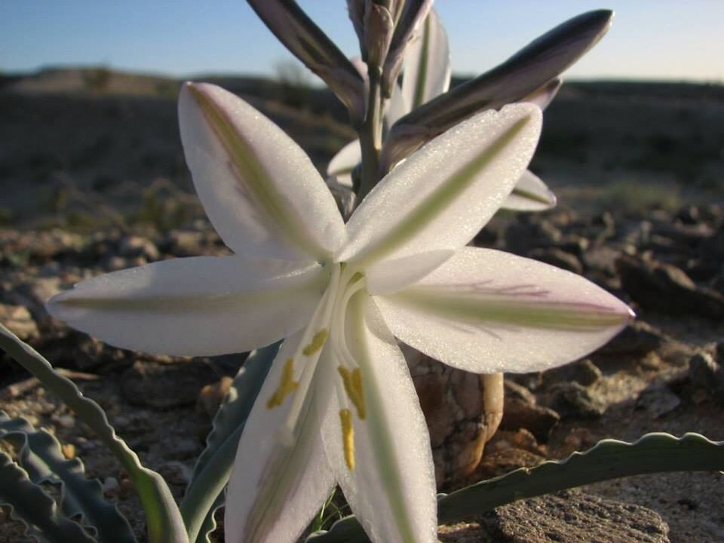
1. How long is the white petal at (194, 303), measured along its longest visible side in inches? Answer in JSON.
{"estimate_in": 2.0}
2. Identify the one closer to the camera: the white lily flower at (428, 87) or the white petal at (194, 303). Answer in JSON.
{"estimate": "white petal"}
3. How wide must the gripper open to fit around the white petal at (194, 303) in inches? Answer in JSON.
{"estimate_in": 0.7}
